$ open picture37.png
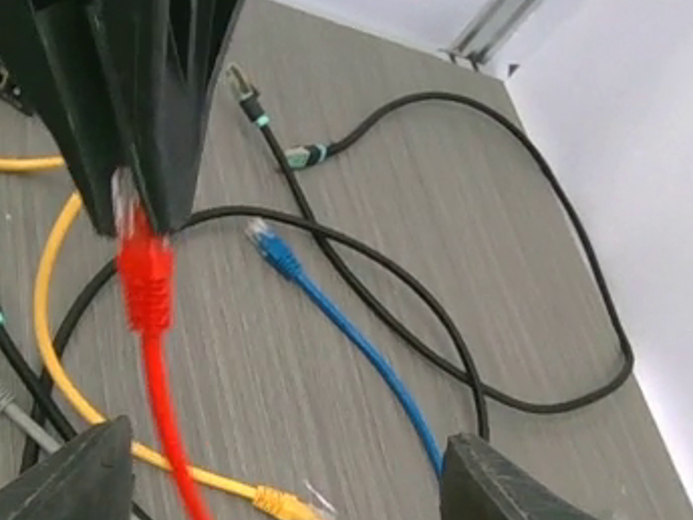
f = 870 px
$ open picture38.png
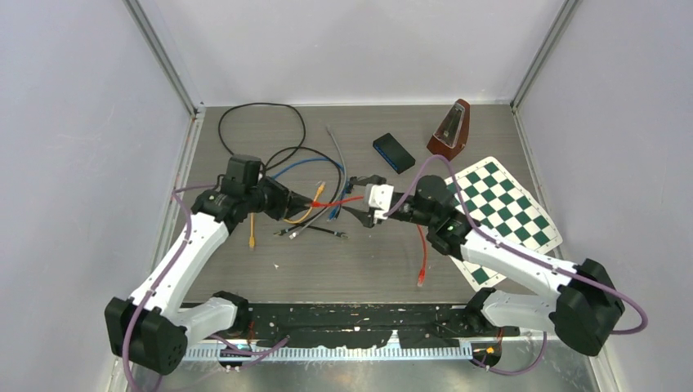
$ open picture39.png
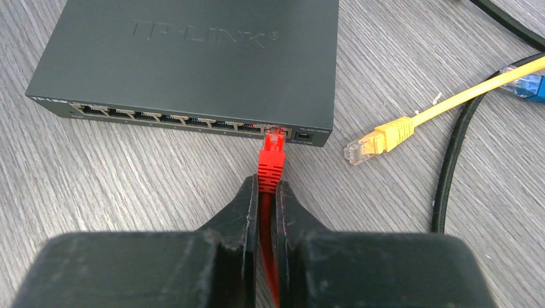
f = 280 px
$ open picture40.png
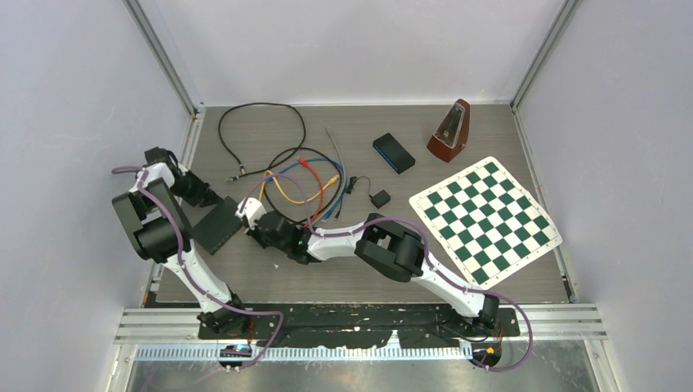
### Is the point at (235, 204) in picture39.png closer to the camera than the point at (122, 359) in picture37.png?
yes

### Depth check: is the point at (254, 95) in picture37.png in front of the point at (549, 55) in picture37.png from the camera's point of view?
yes

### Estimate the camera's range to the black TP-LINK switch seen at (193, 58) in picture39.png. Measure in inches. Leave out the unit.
5.9

